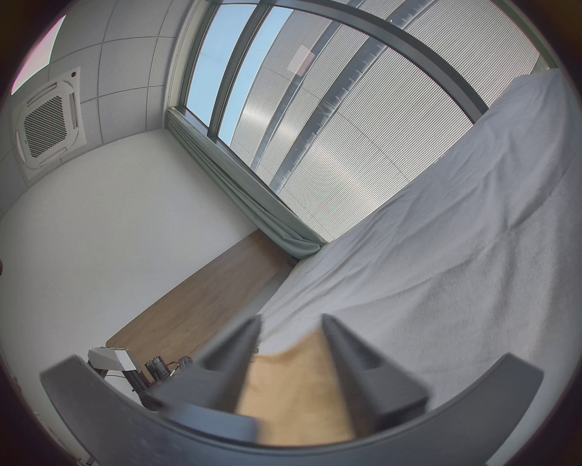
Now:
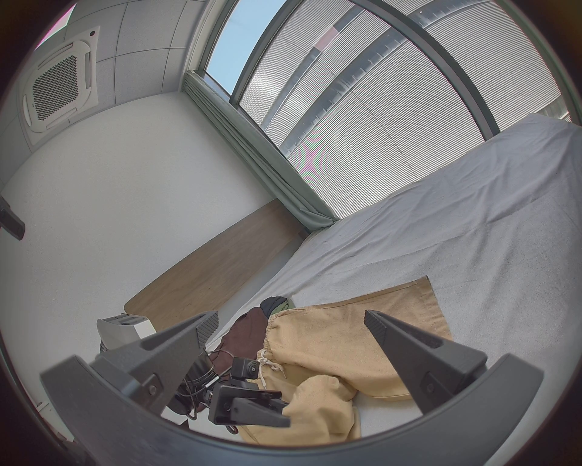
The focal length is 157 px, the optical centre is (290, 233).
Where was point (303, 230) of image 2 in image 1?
[291, 259]
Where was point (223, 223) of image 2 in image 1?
[202, 259]
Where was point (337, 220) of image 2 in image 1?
[324, 245]
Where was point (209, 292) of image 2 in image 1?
[186, 333]
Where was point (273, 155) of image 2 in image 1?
[250, 184]
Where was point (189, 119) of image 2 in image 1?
[171, 156]
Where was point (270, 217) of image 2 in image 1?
[252, 249]
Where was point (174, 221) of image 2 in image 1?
[152, 260]
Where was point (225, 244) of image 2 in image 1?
[204, 281]
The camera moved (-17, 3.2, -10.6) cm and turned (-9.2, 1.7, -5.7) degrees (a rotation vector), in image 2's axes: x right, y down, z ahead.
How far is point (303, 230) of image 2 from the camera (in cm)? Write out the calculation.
Match in image 1: (291, 259)
Lens distortion: small
With the camera's turn undone = (291, 259) rotated by (9.2, -1.7, 5.7) degrees = (285, 233)
Disparity in x = 285 - 303 = -18 px
Pixels from centre = 285 - 290 = -5 px
Depth = (focal length * move right - pixels from centre * move ahead) / disparity = (157 * (-17) - (-5) * (-10.6)) / (-18) = (-2669 - 53) / (-18) = -2722 / (-18) = 151.2 cm
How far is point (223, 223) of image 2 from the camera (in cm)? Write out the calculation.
Match in image 1: (202, 259)
Lens distortion: too large to triangulate
Depth by eye ~ 116.2 cm
